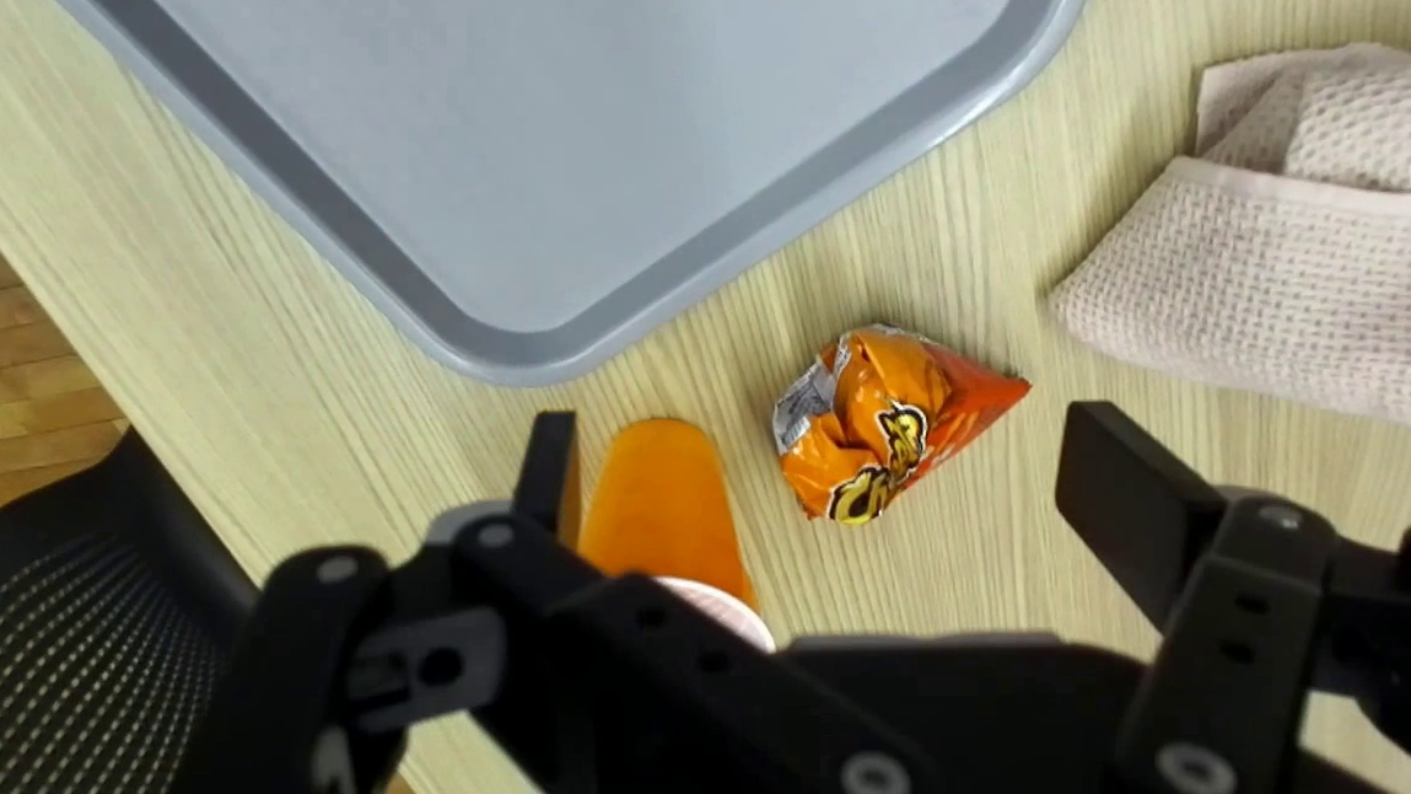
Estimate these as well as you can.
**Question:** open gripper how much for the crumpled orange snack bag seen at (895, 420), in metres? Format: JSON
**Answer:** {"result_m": 0.087}

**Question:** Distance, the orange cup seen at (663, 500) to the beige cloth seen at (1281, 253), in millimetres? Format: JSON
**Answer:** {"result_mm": 238}

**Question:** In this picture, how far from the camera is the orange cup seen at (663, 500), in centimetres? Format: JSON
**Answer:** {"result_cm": 36.7}

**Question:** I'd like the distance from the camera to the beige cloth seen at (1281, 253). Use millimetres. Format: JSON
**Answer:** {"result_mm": 305}

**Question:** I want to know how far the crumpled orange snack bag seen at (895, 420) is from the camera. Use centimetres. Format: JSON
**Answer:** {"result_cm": 35.8}

